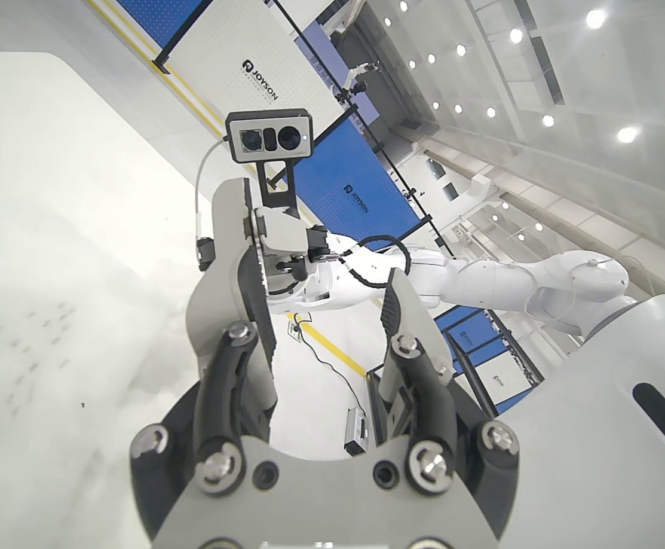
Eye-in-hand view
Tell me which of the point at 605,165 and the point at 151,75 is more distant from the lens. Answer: The point at 605,165.
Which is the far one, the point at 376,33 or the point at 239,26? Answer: The point at 376,33.
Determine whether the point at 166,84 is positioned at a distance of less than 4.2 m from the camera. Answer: Yes.
